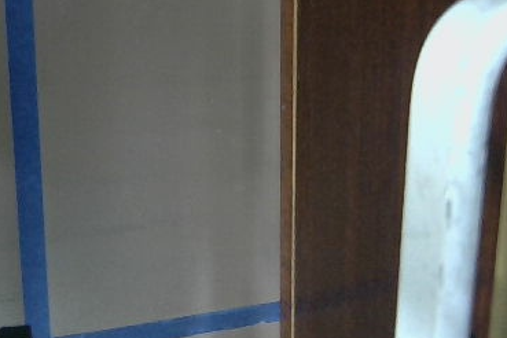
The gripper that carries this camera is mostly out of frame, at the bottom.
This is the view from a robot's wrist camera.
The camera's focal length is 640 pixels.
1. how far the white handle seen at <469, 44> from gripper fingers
around 91 mm
